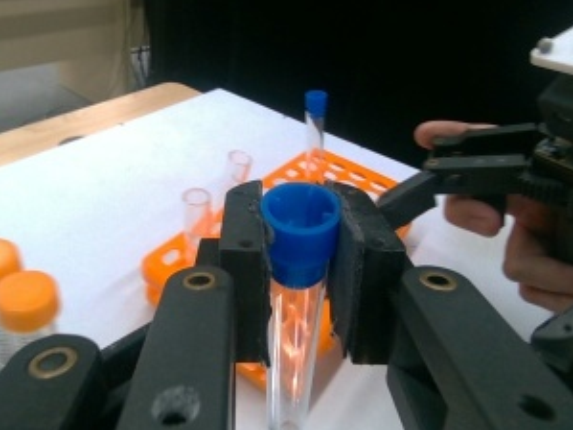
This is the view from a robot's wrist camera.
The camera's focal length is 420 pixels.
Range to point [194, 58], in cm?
142.7 cm.

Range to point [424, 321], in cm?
6.6 cm.

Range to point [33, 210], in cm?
35.5 cm.

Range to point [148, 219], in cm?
37.5 cm.

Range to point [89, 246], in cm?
33.3 cm.

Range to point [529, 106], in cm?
93.7 cm.

